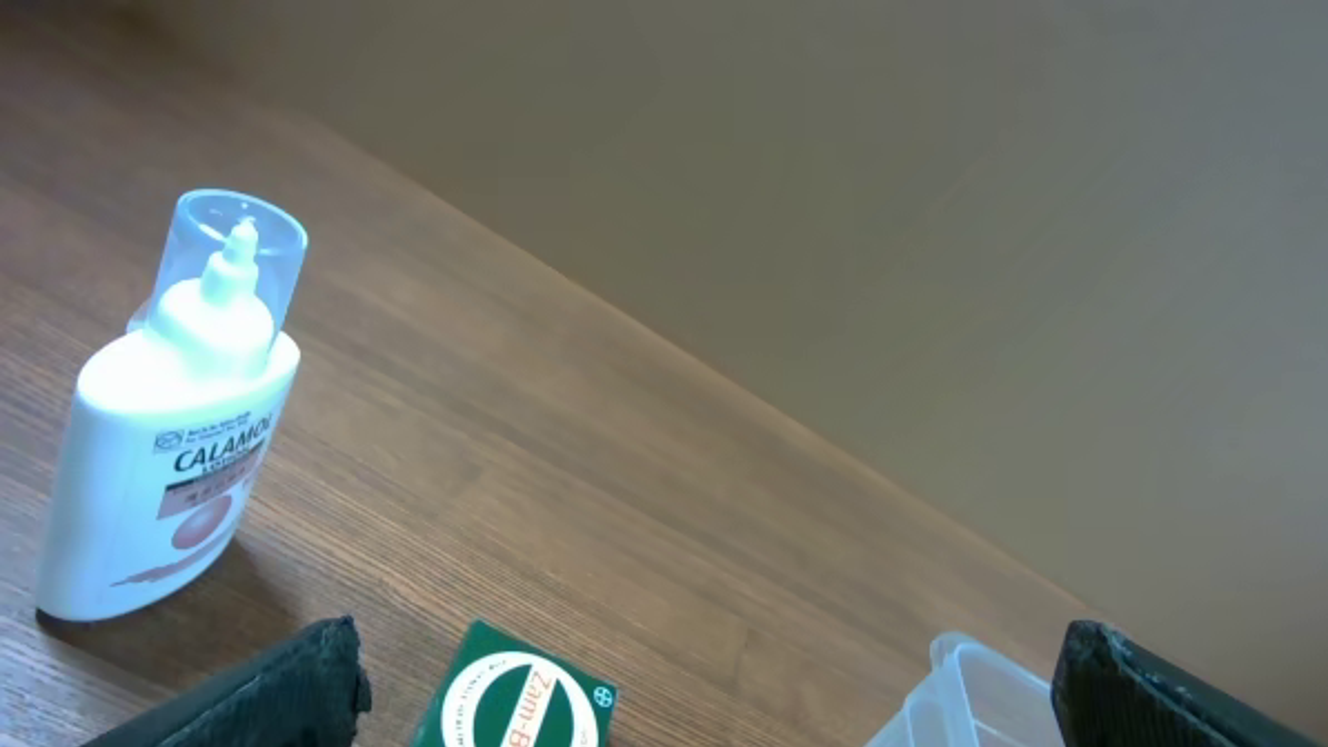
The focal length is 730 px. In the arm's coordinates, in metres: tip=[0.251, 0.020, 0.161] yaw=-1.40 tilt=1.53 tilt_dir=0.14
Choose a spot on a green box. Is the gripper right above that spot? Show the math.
Green box: at (512, 732)
Where the gripper would land: below the image
Gap right in the image: about 0.015 m
Gap up in the image: about 0.087 m
Image right, in the arm's axes = (cos(yaw), sin(yaw)) = (cos(-1.40), sin(-1.40)) = (0.170, -0.985)
Image up, in the arm's axes = (-sin(yaw), cos(yaw)) = (0.985, 0.170)
Move = gap right * image right + gap up * image up = 0.015 * (0.170, -0.985) + 0.087 * (0.985, 0.170) = (0.088, 0.000) m
Target = tip + move = (0.251, 0.020) + (0.088, 0.000) = (0.339, 0.020) m
Distance to move = sqrt(0.088^2 + 0.000^2) = 0.088 m
Lined up (within 0.02 m)? 0.088 >= 0.02, so no
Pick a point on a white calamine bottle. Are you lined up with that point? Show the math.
White calamine bottle: at (181, 392)
Where the gripper would land: below the image
Gap right in the image: about -0.110 m
Gap up in the image: about 0.097 m
Image right, in the arm's axes = (cos(yaw), sin(yaw)) = (cos(-1.40), sin(-1.40)) = (0.170, -0.985)
Image up, in the arm's axes = (-sin(yaw), cos(yaw)) = (0.985, 0.170)
Move = gap right * image right + gap up * image up = -0.110 * (0.170, -0.985) + 0.097 * (0.985, 0.170) = (0.077, 0.125) m
Target = tip + move = (0.251, 0.020) + (0.077, 0.125) = (0.328, 0.145) m
Distance to move = sqrt(0.077^2 + 0.125^2) = 0.147 m
Lined up (within 0.02 m)? 0.147 >= 0.02, so no
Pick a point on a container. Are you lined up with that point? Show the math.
Container: at (970, 743)
Where the gripper would land: below the image
Gap right in the image: about 0.149 m
Gap up in the image: about 0.089 m
Image right, in the arm's axes = (cos(yaw), sin(yaw)) = (cos(-1.40), sin(-1.40)) = (0.170, -0.985)
Image up, in the arm's axes = (-sin(yaw), cos(yaw)) = (0.985, 0.170)
Move = gap right * image right + gap up * image up = 0.149 * (0.170, -0.985) + 0.089 * (0.985, 0.170) = (0.113, -0.132) m
Target = tip + move = (0.251, 0.020) + (0.113, -0.132) = (0.364, -0.112) m
Distance to move = sqrt(0.113^2 + (-0.132)^2) = 0.174 m
Lined up (within 0.02 m)? 0.174 >= 0.02, so no
